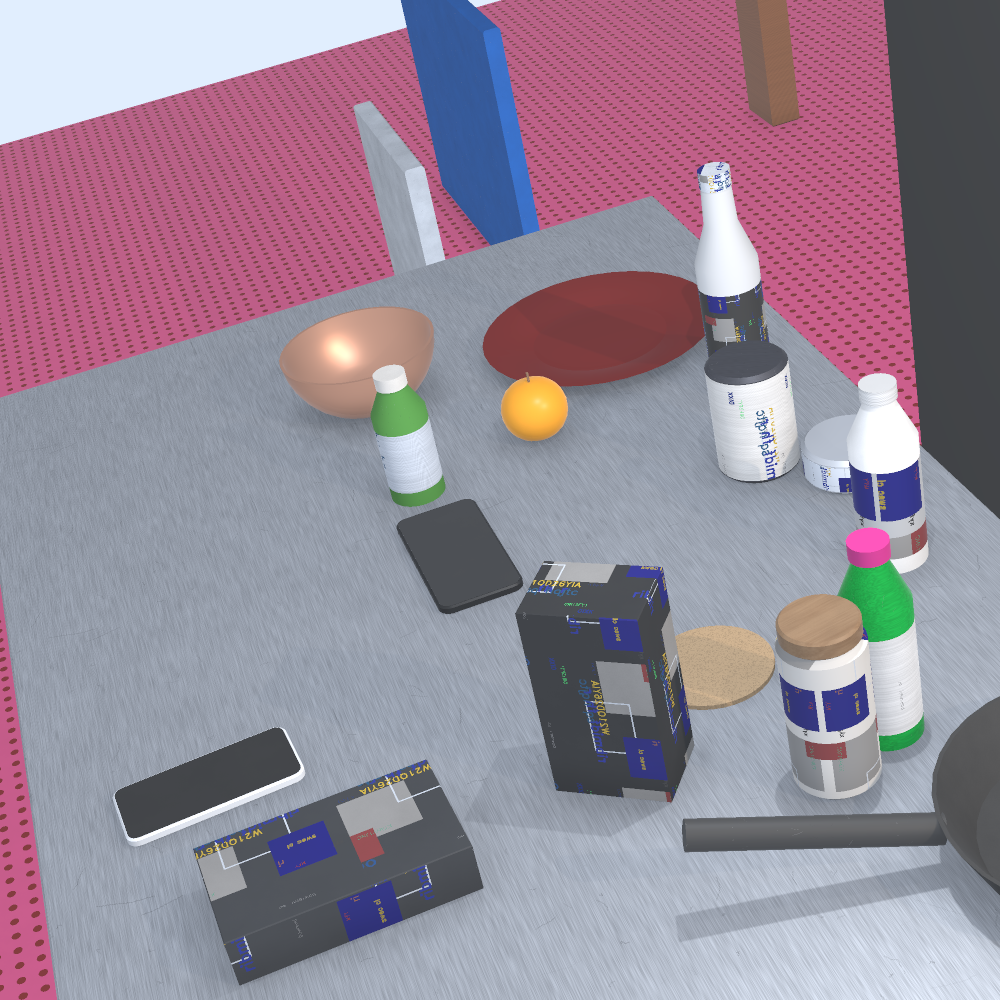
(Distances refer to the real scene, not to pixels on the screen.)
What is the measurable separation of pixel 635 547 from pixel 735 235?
0.317 m

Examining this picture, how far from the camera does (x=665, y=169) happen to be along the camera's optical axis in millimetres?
4687

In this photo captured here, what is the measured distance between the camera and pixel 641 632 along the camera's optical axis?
129.2cm

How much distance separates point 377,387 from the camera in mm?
1730

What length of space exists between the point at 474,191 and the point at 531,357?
257.6 cm

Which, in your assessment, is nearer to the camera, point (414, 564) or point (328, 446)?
point (414, 564)

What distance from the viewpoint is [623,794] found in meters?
1.383

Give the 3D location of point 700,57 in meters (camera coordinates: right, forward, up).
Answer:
(0.561, 5.289, 1.238)

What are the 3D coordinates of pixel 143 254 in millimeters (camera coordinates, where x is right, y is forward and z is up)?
(-918, 4870, 632)

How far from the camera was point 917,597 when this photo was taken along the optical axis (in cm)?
151.8

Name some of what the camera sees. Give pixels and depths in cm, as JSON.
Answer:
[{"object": "phone", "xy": [207, 786], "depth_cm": 147.6}]

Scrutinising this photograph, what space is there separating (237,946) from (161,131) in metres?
4.644

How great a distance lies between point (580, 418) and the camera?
6.095 feet

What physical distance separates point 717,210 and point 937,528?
1.194 ft

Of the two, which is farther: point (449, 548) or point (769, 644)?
point (449, 548)

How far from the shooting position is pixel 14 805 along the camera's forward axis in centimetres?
305.7

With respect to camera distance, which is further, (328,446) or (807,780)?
(328,446)

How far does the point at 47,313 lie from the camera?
4673 mm
